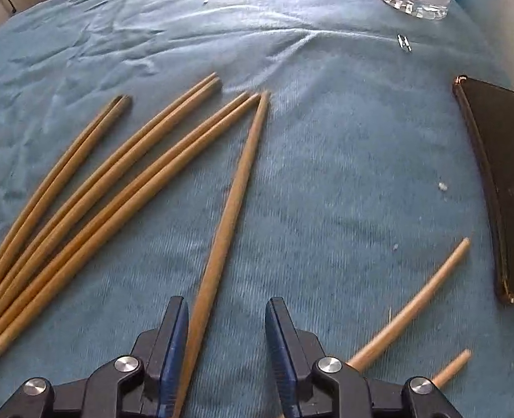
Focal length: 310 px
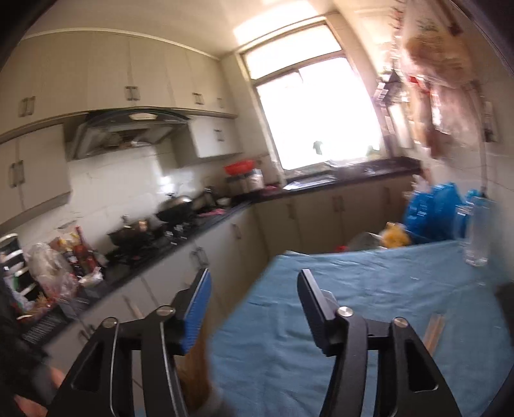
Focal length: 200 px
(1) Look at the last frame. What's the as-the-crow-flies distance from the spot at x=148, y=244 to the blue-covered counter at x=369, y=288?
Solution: 116.2 cm
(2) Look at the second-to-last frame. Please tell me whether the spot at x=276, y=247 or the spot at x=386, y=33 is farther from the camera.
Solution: the spot at x=386, y=33
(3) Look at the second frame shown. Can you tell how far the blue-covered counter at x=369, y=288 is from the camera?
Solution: 36.8 cm
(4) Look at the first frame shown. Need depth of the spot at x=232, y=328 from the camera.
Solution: 13.0 cm
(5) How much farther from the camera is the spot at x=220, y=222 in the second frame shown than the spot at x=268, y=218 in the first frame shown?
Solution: 120.6 cm
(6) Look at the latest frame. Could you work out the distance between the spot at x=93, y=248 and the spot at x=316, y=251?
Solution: 172.5 cm
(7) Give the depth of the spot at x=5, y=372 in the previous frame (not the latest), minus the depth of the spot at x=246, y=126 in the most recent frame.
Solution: -193.7 cm
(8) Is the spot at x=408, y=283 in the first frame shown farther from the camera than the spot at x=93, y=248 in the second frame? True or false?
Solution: false
